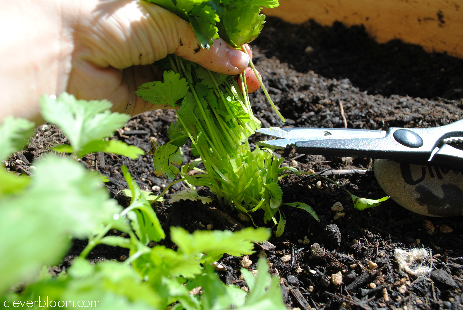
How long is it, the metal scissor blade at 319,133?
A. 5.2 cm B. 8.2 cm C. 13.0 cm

B

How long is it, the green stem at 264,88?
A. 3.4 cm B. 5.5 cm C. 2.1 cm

B

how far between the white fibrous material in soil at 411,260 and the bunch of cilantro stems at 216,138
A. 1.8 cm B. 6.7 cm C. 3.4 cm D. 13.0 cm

D

